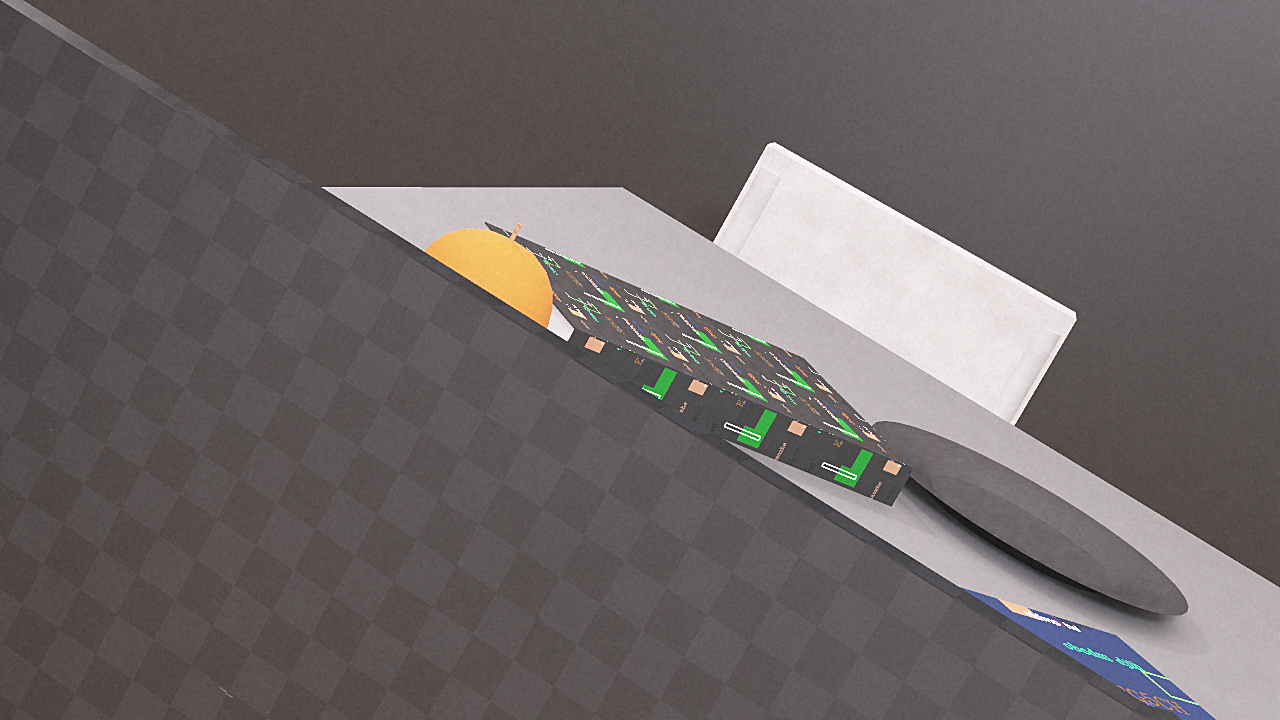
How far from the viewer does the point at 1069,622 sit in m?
1.387

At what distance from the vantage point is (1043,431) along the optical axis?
464.1 cm

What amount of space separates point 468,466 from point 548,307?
49.8cm

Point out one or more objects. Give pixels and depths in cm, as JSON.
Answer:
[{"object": "book", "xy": [720, 377], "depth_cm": 171.8}]

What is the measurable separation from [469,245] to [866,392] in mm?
587

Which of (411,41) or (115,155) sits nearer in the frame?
(115,155)

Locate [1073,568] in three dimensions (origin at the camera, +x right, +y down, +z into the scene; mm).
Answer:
(266, 128, 1846)

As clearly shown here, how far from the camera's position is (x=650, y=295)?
6.014 feet

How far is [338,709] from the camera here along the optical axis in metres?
1.063

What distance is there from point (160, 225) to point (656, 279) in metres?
0.981

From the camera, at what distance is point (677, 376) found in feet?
5.503

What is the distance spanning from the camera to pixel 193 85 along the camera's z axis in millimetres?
4768

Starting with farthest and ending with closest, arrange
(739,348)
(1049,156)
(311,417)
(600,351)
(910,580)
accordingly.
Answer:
1. (1049,156)
2. (739,348)
3. (600,351)
4. (311,417)
5. (910,580)

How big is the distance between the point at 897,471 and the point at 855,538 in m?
0.759

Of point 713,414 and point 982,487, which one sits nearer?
point 713,414

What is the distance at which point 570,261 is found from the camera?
180.4 cm

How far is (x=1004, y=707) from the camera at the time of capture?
3.243 feet

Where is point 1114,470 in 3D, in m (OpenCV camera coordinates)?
(0.732, 0.170, 4.633)
